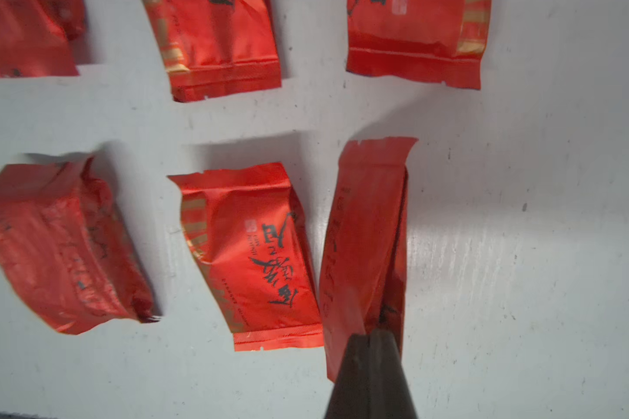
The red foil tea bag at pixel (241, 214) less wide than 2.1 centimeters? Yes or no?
no
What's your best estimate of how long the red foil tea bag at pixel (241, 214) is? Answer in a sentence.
The estimate for the length of the red foil tea bag at pixel (241, 214) is 9.4 centimeters.
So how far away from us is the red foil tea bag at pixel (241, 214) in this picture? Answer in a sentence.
In camera coordinates, the red foil tea bag at pixel (241, 214) has a depth of 12.9 centimeters.
